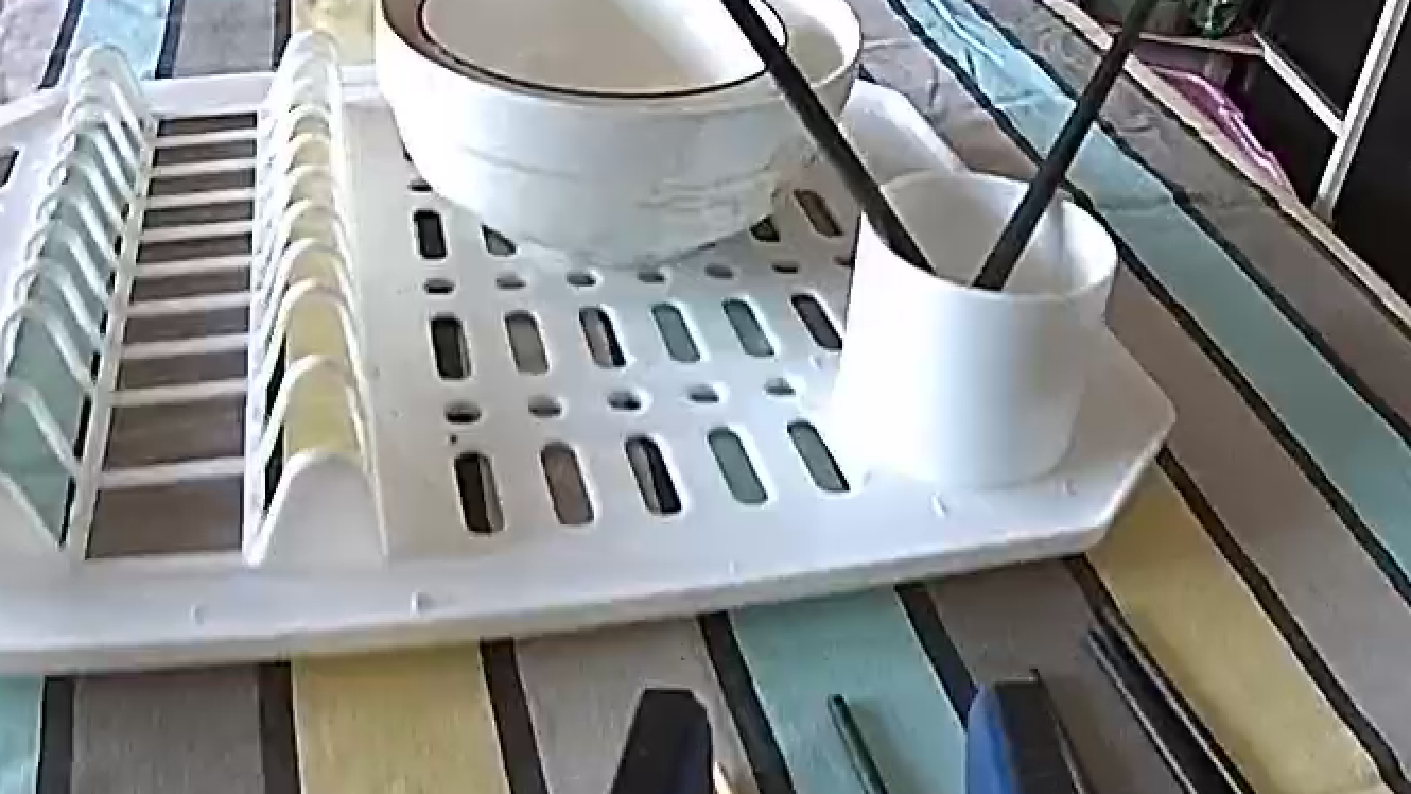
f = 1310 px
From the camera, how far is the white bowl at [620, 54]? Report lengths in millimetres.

Roughly 429 millimetres.

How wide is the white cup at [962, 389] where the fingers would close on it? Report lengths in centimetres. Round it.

Roughly 6 centimetres.

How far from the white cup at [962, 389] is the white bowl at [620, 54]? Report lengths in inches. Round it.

Roughly 7 inches.

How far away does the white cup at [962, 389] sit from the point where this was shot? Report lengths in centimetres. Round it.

Roughly 33 centimetres.

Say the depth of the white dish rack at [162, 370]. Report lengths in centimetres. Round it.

Roughly 33 centimetres.

